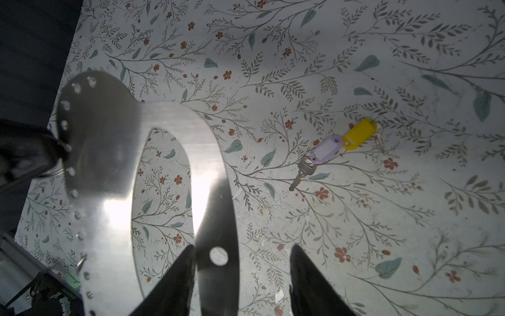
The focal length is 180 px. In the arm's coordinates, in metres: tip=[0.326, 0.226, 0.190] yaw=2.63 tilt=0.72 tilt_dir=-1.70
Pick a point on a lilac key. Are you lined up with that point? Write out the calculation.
Lilac key: pixel (327, 149)
Where the gripper would land if it went straight down: (245, 256)
Error right in the picture: about 0.066 m
Error up in the picture: about 0.087 m
Picture right, in the arm's axes = (cos(yaw), sin(yaw)) = (cos(2.63), sin(2.63)) = (-0.872, 0.490)
Picture up, in the arm's axes = (-sin(yaw), cos(yaw)) = (-0.490, -0.872)
Move = error right * picture right + error up * picture up = 0.066 * (-0.872, 0.490) + 0.087 * (-0.490, -0.872) = (-0.100, -0.044) m
Target = tip + move = (0.326, 0.226) + (-0.100, -0.044) = (0.226, 0.182) m
Length of the move = sqrt((-0.100)^2 + (-0.044)^2) = 0.109 m
Lined up (within 0.02 m)? 0.109 >= 0.02, so no
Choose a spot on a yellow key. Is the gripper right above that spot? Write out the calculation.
Yellow key: pixel (362, 132)
Where the gripper would land if it went straight down: (245, 256)
Error right in the picture: about 0.110 m
Error up in the picture: about 0.106 m
Picture right, in the arm's axes = (cos(yaw), sin(yaw)) = (cos(2.63), sin(2.63)) = (-0.872, 0.490)
Picture up, in the arm's axes = (-sin(yaw), cos(yaw)) = (-0.490, -0.872)
Move = error right * picture right + error up * picture up = 0.110 * (-0.872, 0.490) + 0.106 * (-0.490, -0.872) = (-0.148, -0.039) m
Target = tip + move = (0.326, 0.226) + (-0.148, -0.039) = (0.178, 0.187) m
Length of the move = sqrt((-0.148)^2 + (-0.039)^2) = 0.153 m
Lined up (within 0.02 m)? 0.153 >= 0.02, so no
